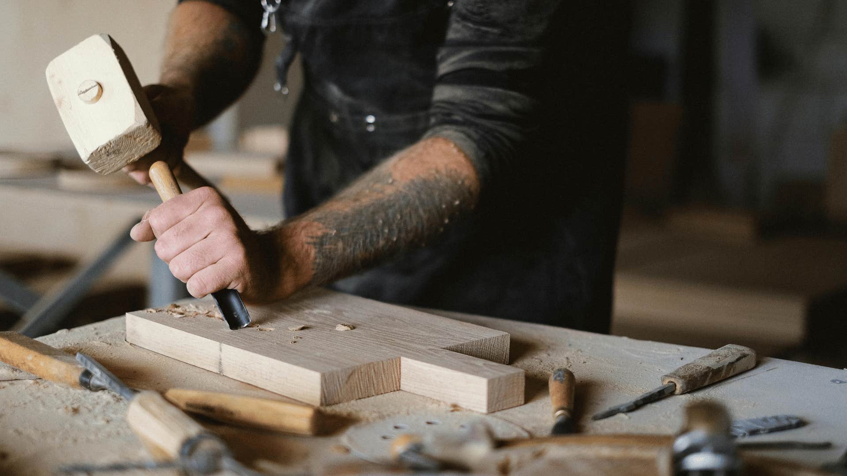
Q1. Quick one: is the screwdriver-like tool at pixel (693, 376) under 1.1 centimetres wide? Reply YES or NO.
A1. NO

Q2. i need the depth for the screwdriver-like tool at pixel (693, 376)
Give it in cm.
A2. 108.0 centimetres

